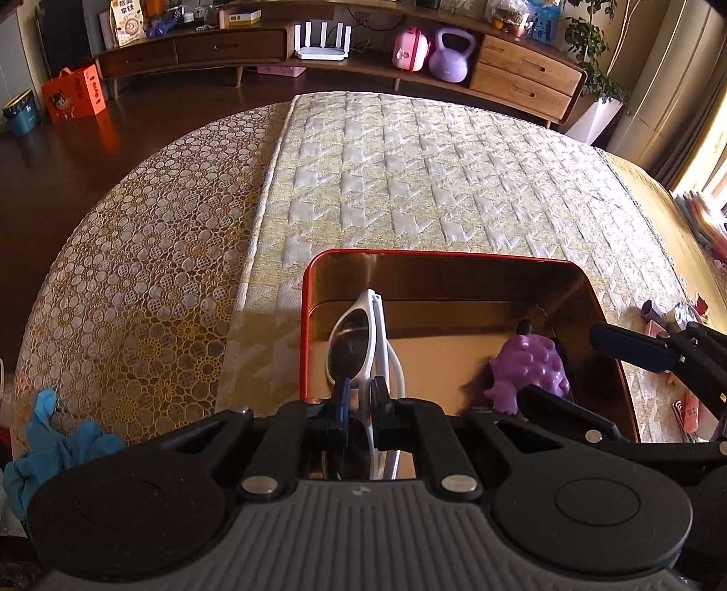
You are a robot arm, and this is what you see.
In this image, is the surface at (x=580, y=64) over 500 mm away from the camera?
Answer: yes
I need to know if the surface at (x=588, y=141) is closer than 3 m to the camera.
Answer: yes
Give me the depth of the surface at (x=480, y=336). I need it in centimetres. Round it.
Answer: 23 cm
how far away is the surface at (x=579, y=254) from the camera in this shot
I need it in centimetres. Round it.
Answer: 29 cm
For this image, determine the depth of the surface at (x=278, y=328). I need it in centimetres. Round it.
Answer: 22 cm
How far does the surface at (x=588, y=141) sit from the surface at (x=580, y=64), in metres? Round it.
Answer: 0.43 m
